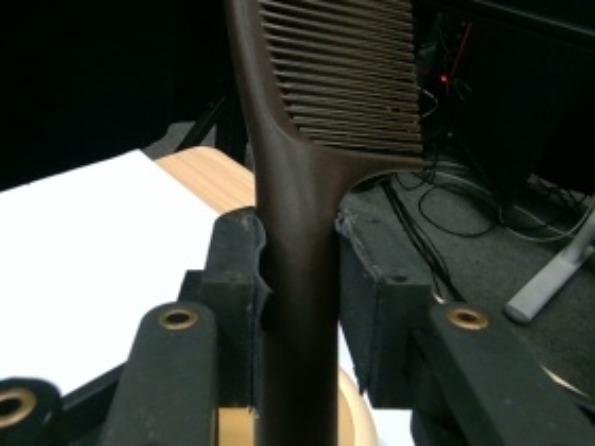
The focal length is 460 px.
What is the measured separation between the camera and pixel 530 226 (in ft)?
5.559

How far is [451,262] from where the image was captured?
57.92 inches

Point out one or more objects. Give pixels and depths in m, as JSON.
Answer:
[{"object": "brown comb", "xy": [309, 179], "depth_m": 0.084}]

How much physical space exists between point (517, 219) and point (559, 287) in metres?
0.360

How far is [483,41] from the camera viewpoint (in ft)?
5.415

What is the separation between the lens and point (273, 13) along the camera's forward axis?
8.7 cm

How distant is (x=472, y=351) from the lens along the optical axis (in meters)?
0.064

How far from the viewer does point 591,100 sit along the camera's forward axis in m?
1.495

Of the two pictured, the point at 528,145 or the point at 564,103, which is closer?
the point at 564,103

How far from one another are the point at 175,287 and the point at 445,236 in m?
1.352

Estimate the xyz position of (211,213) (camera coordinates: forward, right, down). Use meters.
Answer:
(0.430, -0.082, -0.009)

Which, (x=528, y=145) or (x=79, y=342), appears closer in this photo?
(x=79, y=342)

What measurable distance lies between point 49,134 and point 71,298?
0.629 m

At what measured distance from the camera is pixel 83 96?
858 millimetres

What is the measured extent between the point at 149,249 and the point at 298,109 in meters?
0.319

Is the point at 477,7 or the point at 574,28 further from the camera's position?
the point at 477,7

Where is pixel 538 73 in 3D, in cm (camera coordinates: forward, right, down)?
(142.7, 71.1, -44.6)

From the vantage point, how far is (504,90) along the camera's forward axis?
1.564 meters
